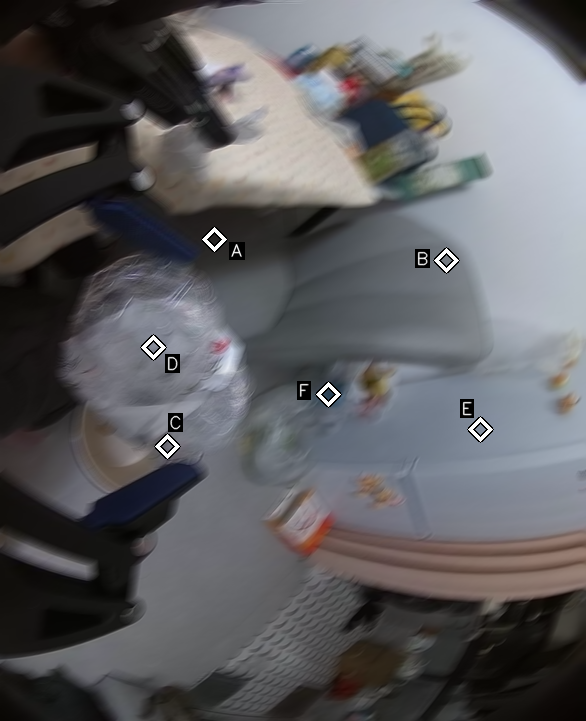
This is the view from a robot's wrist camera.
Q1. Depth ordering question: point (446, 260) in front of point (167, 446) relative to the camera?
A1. Nope.

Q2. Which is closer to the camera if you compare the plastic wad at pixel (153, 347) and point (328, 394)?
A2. The plastic wad at pixel (153, 347).

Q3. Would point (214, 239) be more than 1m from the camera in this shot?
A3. Nope.

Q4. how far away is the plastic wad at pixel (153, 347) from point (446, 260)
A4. Approx. 0.640m.

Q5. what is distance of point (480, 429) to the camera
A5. Approx. 0.668m.

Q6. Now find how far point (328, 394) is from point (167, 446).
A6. Approx. 0.926m.

